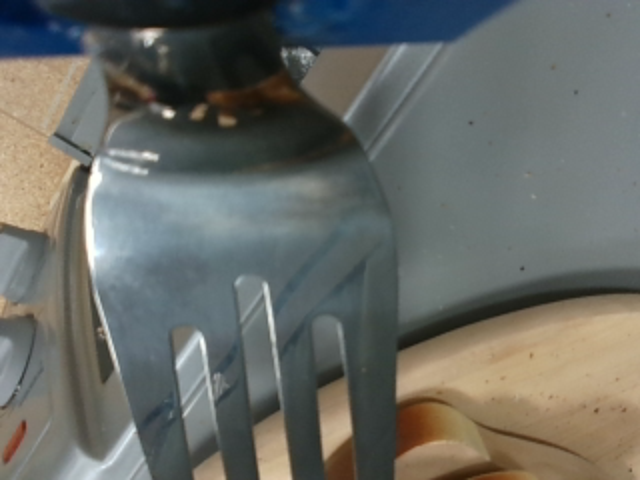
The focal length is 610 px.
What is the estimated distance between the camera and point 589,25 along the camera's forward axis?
5.27 inches

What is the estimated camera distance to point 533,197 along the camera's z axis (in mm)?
154

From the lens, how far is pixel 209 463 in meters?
0.168

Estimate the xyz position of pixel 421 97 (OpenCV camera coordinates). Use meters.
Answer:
(0.020, -0.031, 0.136)

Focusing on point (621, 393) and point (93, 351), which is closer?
point (621, 393)

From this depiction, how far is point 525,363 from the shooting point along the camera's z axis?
157 mm

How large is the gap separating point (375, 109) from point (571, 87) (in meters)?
0.046

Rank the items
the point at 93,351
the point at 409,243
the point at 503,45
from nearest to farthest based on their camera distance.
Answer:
the point at 503,45 < the point at 409,243 < the point at 93,351

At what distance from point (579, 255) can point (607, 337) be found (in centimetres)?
2.3

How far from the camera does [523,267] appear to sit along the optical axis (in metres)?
0.164

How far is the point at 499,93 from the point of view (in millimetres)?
138

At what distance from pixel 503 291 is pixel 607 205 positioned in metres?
0.034

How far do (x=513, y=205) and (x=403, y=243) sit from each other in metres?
0.029

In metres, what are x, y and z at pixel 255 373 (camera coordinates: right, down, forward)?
(-0.020, 0.036, 0.165)

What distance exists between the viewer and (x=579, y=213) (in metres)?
0.158

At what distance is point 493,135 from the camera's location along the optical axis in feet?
0.470

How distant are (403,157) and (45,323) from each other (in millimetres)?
163

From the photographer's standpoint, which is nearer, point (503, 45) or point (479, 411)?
point (503, 45)

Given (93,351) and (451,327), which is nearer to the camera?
(451,327)

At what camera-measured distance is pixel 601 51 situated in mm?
137

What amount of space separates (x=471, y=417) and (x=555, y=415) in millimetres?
25

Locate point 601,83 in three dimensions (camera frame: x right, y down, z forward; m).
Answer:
(0.062, -0.035, 0.141)

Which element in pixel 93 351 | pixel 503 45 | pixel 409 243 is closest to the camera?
pixel 503 45
